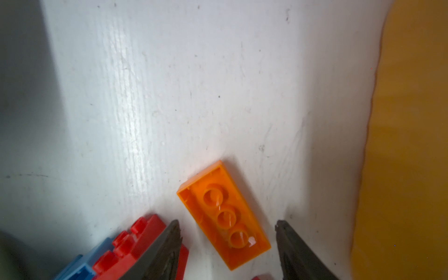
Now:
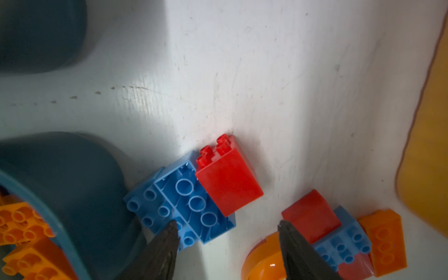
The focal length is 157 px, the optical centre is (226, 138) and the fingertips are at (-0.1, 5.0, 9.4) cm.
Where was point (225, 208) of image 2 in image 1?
out of view
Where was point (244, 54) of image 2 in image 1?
[154, 138]
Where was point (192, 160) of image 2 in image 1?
[89, 264]
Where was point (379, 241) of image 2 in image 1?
out of view
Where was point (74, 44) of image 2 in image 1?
out of view
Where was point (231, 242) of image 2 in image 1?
out of view
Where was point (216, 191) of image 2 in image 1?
out of view
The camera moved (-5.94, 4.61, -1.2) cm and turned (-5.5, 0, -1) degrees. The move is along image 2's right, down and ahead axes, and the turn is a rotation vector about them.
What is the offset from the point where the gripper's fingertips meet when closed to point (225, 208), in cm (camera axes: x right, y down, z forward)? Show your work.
Same point in image 1: out of view, so can't triangulate
Depth: about 11.1 cm
Right of the camera: about -0.1 cm
Down from the camera: about 4.6 cm
Offset = (right, down, depth) - fingertips = (-0.1, 4.6, 11.1) - (-0.1, 5.0, 9.4) = (0.0, -0.4, 1.7) cm
Between the fingers? no
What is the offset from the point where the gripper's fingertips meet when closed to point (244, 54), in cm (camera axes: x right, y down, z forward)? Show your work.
Same point in image 1: (154, 138)
Lens distortion: small
Without the rotation = (154, 138) rotated by (5.5, 0, 1) degrees = (154, 122)
Parallax in x = 154 - 244 = -90 px
Pixels from centre = 154 - 226 = -72 px
Depth = (focal length * move right - pixels from centre * move ahead) / parallax = (157 * (-5.94) - (-72) * (-1.2)) / (-90) = (-932.58 - 86.4) / (-90) = -1018.98 / (-90) = 11.3 cm
Right of the camera: about 1.3 cm
Down from the camera: about -5.6 cm
Offset = (right, down, depth) - fingertips = (1.3, -5.6, 11.3) - (-0.1, 5.0, 9.4) = (1.4, -10.6, 1.9) cm
Between the fingers? no
